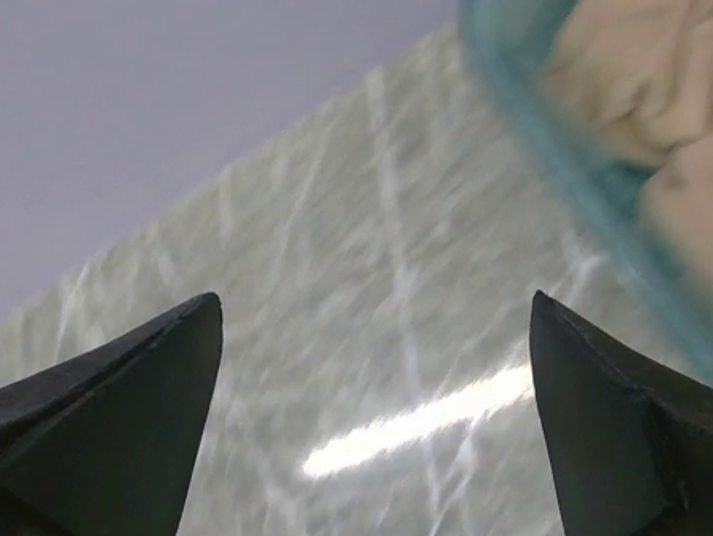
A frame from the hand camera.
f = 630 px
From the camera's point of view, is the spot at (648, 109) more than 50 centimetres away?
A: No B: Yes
A
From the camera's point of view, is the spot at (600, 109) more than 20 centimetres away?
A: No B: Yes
B
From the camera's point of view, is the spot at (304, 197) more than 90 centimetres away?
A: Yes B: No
B
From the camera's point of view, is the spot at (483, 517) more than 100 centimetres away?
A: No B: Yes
A
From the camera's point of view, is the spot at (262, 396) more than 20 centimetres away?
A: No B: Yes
B
